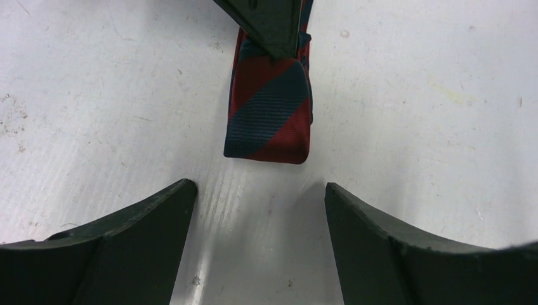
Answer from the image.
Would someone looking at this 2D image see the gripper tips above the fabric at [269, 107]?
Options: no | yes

no

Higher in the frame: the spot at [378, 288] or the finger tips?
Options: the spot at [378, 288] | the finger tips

the finger tips

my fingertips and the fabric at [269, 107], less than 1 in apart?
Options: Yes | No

No

